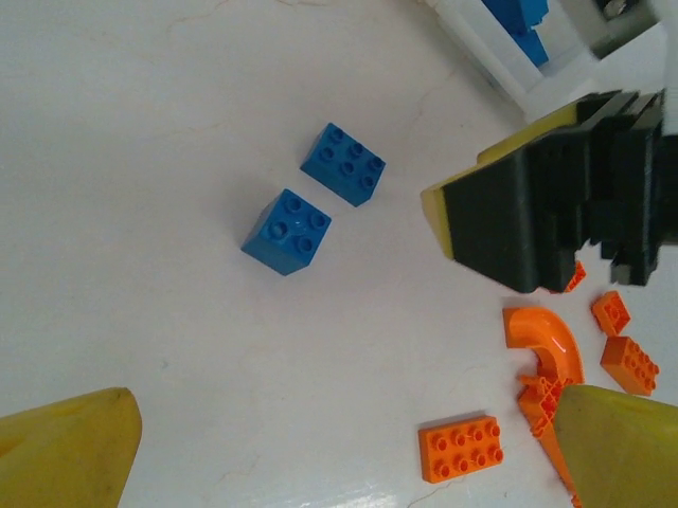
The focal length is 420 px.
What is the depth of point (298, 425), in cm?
23.9
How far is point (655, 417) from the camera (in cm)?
7.3
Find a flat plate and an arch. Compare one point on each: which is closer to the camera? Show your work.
Flat plate: pixel (461, 450), depth ≈ 27.6 cm
Arch: pixel (542, 339), depth ≈ 32.8 cm
Depths: 27.6 < 32.8
Closer: flat plate
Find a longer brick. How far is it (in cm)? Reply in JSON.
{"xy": [344, 163], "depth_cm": 26.6}
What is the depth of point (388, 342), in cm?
27.8
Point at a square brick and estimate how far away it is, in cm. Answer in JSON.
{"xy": [287, 232], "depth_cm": 21.7}
